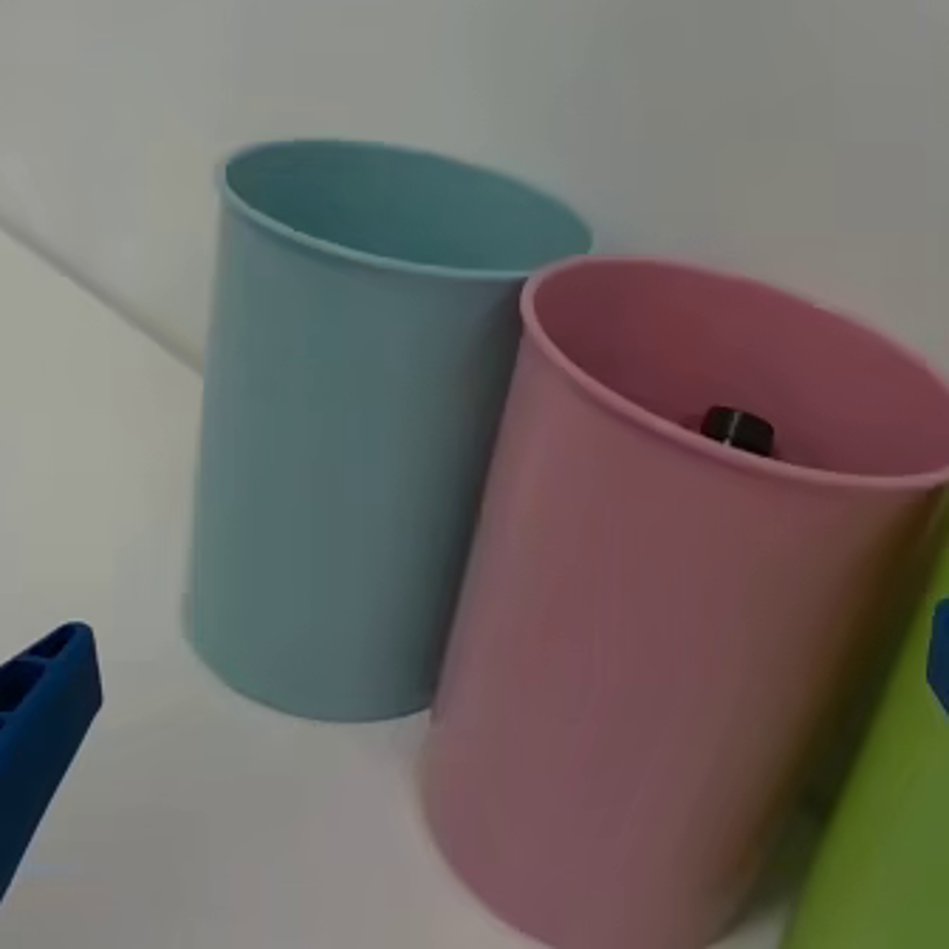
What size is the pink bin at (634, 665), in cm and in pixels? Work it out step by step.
Physical span ≈ 26.8 cm
Edges: (481, 892), (787, 294)
Apparent span = sqrt((787 - 481)^2 + (892 - 294)^2) = 672 px
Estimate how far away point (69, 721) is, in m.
0.133
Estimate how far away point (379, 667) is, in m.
0.493
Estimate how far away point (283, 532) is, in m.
0.467
